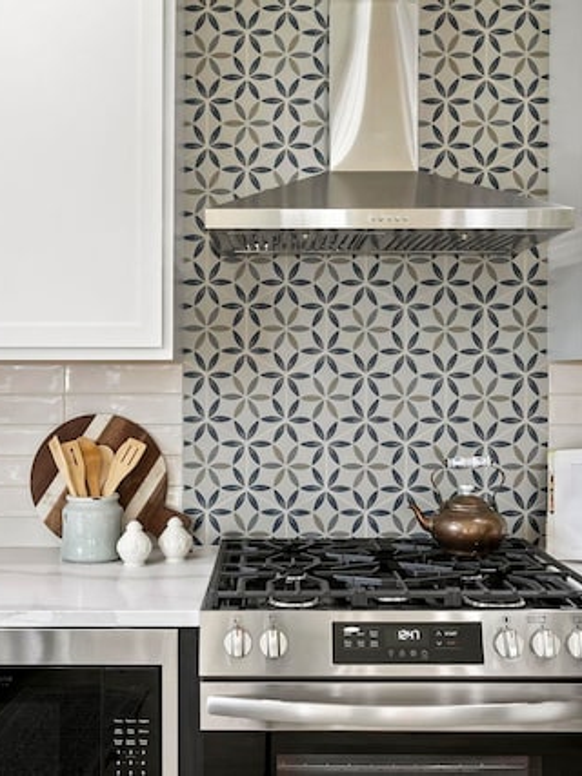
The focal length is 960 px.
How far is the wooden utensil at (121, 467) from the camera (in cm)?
242.4
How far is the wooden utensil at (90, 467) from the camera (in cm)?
244.5
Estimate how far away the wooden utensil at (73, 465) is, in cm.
237.8
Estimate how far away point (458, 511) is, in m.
2.23
